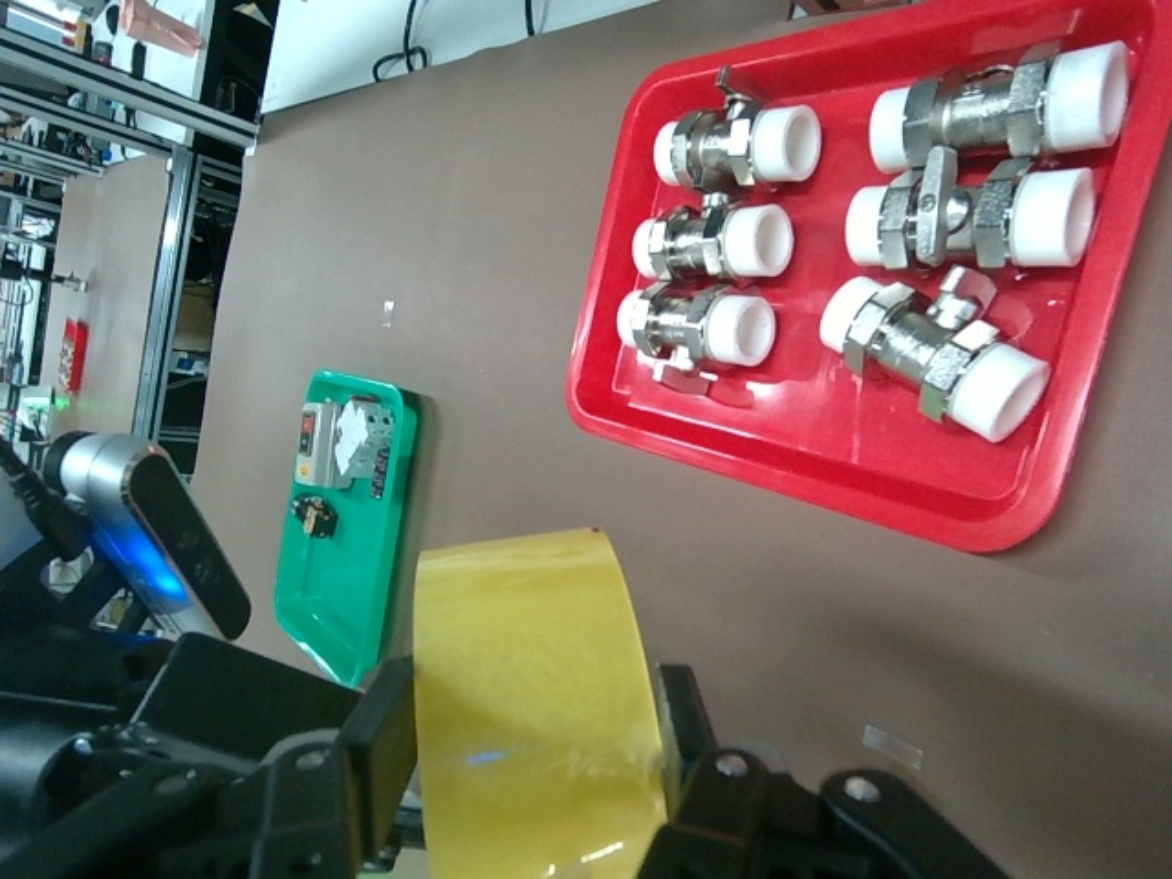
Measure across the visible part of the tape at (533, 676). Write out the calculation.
Physical size ≈ 4.9 cm
Opposite edges: (415, 721), (654, 699)
Apparent size = √((654 − 415)² + (721 − 699)²) = 240 px
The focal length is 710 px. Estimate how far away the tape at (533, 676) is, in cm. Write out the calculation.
Depth = focal length × physical size / apparent size = 710 × 4.9 / 240 = 14.5 cm
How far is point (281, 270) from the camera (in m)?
1.094
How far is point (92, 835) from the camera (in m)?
0.097
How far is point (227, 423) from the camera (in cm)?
122.0
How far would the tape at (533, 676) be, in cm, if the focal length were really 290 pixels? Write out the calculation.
Depth = focal length × physical size / apparent size = 290 × 4.9 / 240 = 5.9 cm
